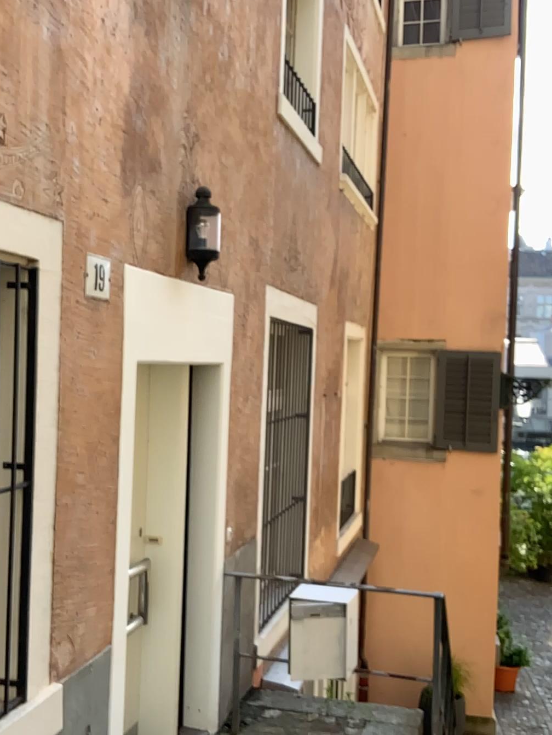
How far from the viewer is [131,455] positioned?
419cm

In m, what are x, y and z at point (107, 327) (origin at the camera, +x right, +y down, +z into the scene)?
(-0.63, -0.15, 3.30)

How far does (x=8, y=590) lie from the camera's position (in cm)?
283

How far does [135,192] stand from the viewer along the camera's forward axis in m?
3.53

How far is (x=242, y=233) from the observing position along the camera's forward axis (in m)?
4.88

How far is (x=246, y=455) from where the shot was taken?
4982 mm

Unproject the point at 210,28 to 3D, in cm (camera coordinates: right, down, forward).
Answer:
(-32, -166, 435)

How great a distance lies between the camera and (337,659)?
4461mm

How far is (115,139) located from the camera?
3340mm

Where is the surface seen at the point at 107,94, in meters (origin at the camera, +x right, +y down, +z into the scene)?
(-0.62, -1.01, 3.27)

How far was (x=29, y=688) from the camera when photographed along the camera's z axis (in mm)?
2847

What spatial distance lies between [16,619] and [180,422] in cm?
192

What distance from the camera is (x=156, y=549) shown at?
4.57 meters
